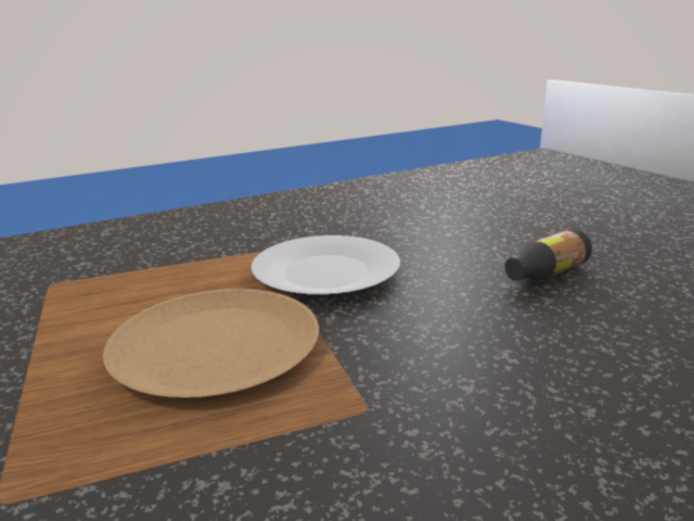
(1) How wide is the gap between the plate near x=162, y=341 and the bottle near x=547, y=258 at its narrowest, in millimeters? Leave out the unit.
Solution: 256
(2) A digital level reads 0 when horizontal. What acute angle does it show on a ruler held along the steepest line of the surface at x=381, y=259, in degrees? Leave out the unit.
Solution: 19
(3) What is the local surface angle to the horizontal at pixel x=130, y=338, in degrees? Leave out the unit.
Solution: 24
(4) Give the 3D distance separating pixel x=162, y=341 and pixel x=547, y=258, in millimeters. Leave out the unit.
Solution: 463
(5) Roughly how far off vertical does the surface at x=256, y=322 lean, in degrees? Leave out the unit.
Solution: 90
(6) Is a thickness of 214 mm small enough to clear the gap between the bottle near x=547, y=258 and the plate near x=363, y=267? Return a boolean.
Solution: False
